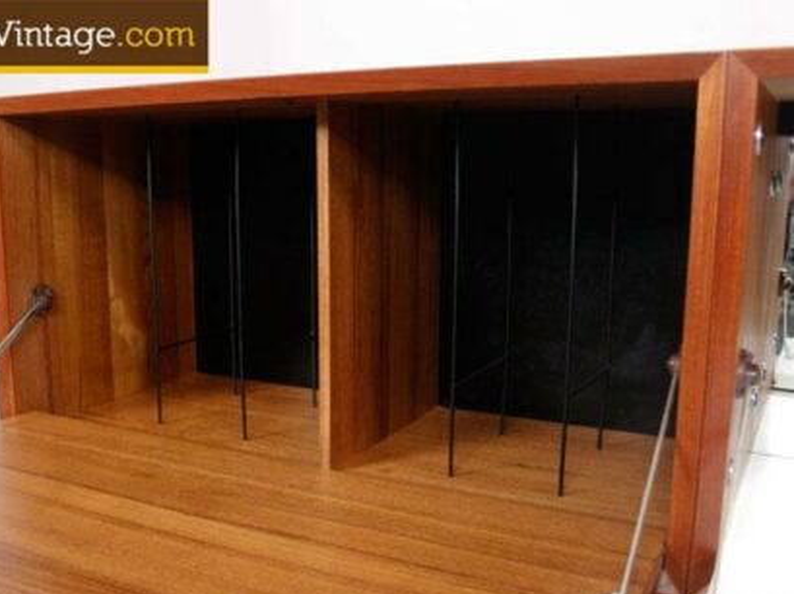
Find the bigger object: the black vinyl divider near column 573, row 303 or the vertical wooden divider near column 375, row 270. the black vinyl divider
For this image, determine the depth of the black vinyl divider near column 573, row 303. A rough figure will do. ~1.6 m
